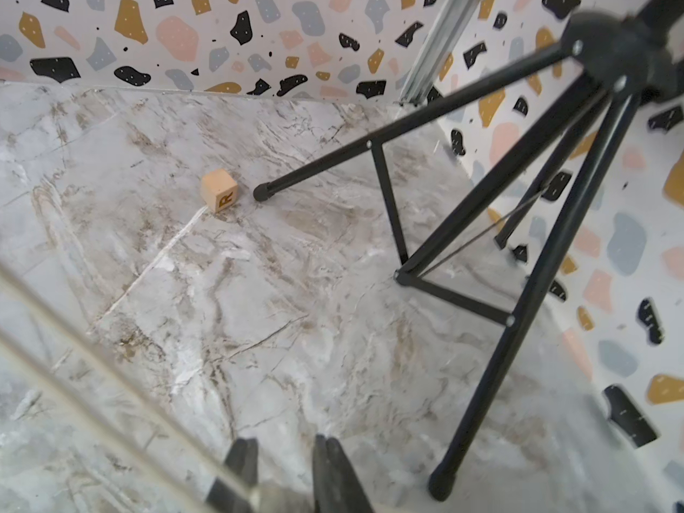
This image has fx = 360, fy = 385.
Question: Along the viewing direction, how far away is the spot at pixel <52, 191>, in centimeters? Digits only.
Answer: 34

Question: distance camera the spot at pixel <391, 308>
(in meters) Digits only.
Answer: 0.41

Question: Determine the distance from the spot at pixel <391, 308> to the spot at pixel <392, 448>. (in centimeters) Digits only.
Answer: 13

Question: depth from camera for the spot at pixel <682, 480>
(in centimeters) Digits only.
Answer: 41

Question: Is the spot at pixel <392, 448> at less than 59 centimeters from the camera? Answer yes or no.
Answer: yes

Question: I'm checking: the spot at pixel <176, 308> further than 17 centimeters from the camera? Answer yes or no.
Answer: yes

